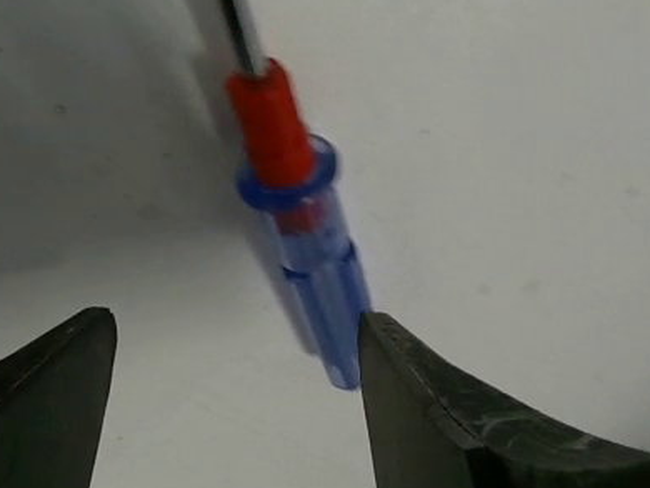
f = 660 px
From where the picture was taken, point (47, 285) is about 0.16 meters away.
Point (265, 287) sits 0.19 meters from the camera.
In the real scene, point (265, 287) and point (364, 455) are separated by 0.13 meters, point to point.
